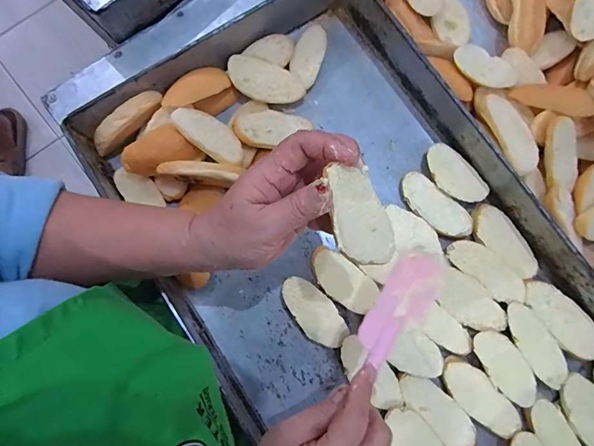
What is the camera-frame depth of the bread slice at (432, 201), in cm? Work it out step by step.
Edge pixels: (402, 178), (470, 235)
Real size across the view ≈ 10.0 cm
Size in the image = sqrt((470 - 402)^2 + (235 - 178)^2) = 89 px
Focal length ≈ 380 px
Depth = focal length * real size / size in the image = 380 * 10.0 / 89 = 42.7 cm
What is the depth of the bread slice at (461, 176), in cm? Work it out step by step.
Edge pixels: (428, 148), (482, 201)
Real size across the view ≈ 8.5 cm
Size in the image = sqrt((482 - 428)^2 + (201 - 148)^2) = 76 px
Depth = focal length * real size / size in the image = 380 * 8.5 / 76 = 42.5 cm
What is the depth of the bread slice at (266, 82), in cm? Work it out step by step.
Edge pixels: (227, 64), (305, 93)
Real size across the view ≈ 9.9 cm
Size in the image = sqrt((305 - 227)^2 + (93 - 64)^2) = 83 px
Depth = focal length * real size / size in the image = 380 * 9.9 / 83 = 45.3 cm
